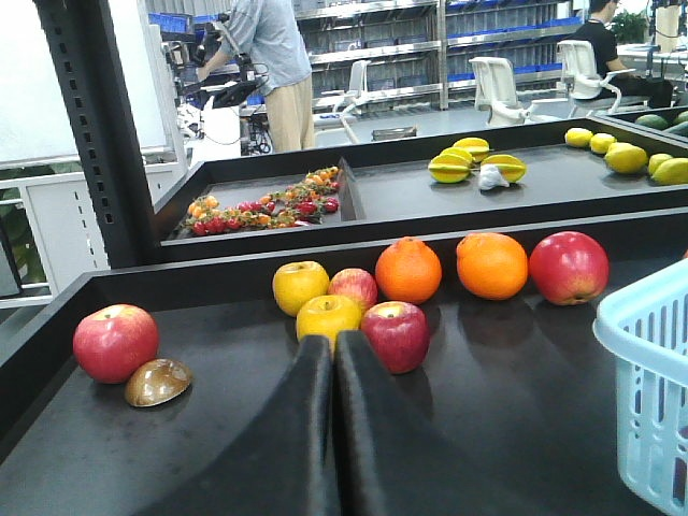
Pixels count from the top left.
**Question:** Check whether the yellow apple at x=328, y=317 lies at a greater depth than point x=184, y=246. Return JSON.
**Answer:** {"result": false}

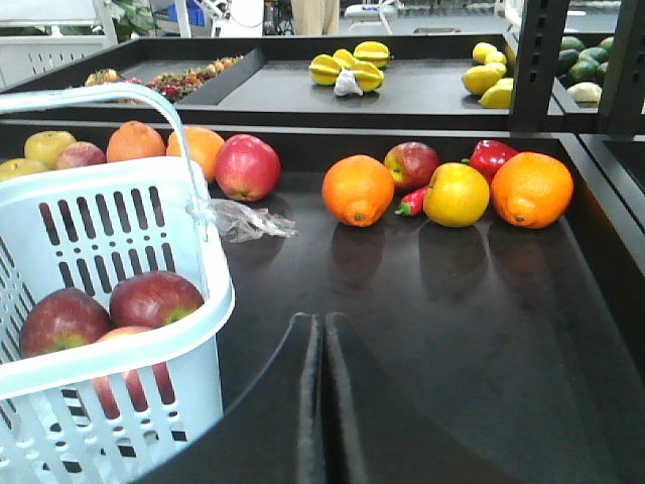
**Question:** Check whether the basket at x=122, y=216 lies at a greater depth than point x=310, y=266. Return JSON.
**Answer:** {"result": false}

